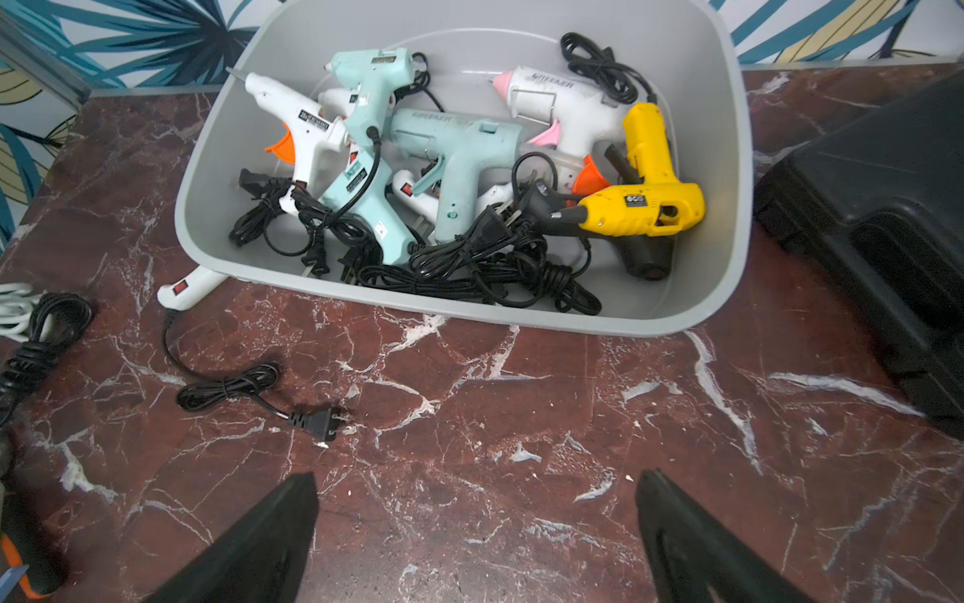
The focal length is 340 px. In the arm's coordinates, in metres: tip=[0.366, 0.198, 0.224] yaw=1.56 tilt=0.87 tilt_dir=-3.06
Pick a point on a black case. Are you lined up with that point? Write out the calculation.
Black case: pixel (858, 202)
Spot straight below the gripper: (500, 463)
Error right in the picture ≈ 0.278 m
Error up in the picture ≈ 0.174 m
Picture right, in the arm's axes = (cos(yaw), sin(yaw)) = (cos(1.56), sin(1.56)) = (0.011, 1.000)
Picture up, in the arm's axes = (-sin(yaw), cos(yaw)) = (-1.000, 0.011)
Move = error right × picture right + error up × picture up = 0.278 × (0.011, 1.000) + 0.174 × (-1.000, 0.011) = (-0.171, 0.280) m
Target = tip + move = (0.366, 0.198) + (-0.171, 0.280) = (0.195, 0.478) m
Distance to move = √((-0.171)² + 0.280²) = 0.328 m
Lined up (within 0.02 m)? 0.328 ≥ 0.02, so no
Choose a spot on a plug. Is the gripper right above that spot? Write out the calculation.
Plug: pixel (319, 421)
Spot straight below the gripper: (500, 463)
Error right in the picture ≈ -0.158 m
Error up in the picture ≈ 0.030 m
Picture right, in the arm's axes = (cos(yaw), sin(yaw)) = (cos(1.56), sin(1.56)) = (0.011, 1.000)
Picture up, in the arm's axes = (-sin(yaw), cos(yaw)) = (-1.000, 0.011)
Move = error right × picture right + error up × picture up = -0.158 × (0.011, 1.000) + 0.030 × (-1.000, 0.011) = (-0.032, -0.158) m
Target = tip + move = (0.366, 0.198) + (-0.032, -0.158) = (0.334, 0.040) m
Distance to move = √((-0.032)² + (-0.158)²) = 0.161 m
Lined up (within 0.02 m)? 0.161 ≥ 0.02, so no
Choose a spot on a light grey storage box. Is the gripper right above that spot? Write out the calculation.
Light grey storage box: pixel (668, 36)
Spot straight below the gripper: (500, 463)
Error right in the picture ≈ 0.175 m
Error up in the picture ≈ 0.359 m
Picture right, in the arm's axes = (cos(yaw), sin(yaw)) = (cos(1.56), sin(1.56)) = (0.011, 1.000)
Picture up, in the arm's axes = (-sin(yaw), cos(yaw)) = (-1.000, 0.011)
Move = error right × picture right + error up × picture up = 0.175 × (0.011, 1.000) + 0.359 × (-1.000, 0.011) = (-0.357, 0.179) m
Target = tip + move = (0.366, 0.198) + (-0.357, 0.179) = (0.009, 0.377) m
Distance to move = √((-0.357)² + 0.179²) = 0.399 m
Lined up (within 0.02 m)? 0.399 ≥ 0.02, so no
